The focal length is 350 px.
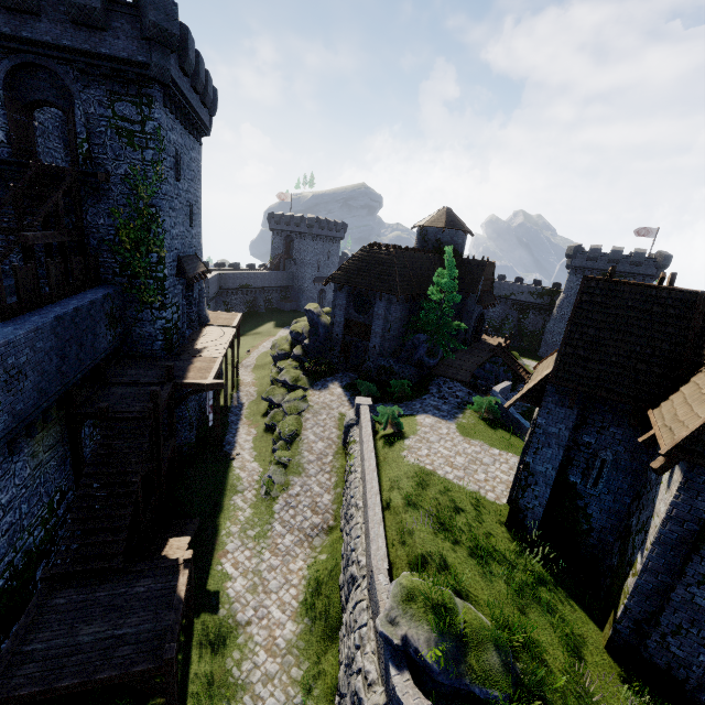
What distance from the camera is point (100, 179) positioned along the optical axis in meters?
16.9

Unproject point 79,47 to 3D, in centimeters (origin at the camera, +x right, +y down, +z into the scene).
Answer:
(-1195, -1335, 1545)

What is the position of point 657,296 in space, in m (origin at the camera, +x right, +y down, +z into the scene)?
(9.16, -1.67, 10.60)

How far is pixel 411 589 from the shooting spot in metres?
9.24

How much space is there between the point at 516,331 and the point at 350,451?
50.6 meters

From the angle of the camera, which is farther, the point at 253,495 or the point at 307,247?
the point at 307,247

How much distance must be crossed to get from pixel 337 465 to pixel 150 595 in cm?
1112

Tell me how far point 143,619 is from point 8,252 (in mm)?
12898

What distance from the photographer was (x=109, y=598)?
407 inches

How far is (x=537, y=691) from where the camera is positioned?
8078 millimetres

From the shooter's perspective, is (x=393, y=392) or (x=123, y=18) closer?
(x=123, y=18)

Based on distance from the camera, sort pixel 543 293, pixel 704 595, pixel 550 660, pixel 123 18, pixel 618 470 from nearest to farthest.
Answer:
pixel 704 595, pixel 550 660, pixel 618 470, pixel 123 18, pixel 543 293

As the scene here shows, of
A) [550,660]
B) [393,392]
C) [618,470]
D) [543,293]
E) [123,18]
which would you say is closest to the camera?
[550,660]

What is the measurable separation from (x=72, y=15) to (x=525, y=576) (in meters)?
27.3

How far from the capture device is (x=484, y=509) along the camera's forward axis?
13.7 meters

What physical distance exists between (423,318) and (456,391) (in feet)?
20.9

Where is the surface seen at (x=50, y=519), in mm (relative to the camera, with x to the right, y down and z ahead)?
(-11601, 6403, 13523)

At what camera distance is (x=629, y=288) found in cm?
1098

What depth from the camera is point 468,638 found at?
8477 millimetres

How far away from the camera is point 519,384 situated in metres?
34.4

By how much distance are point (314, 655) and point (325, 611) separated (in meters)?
1.33

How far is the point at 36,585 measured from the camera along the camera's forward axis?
12.8 metres
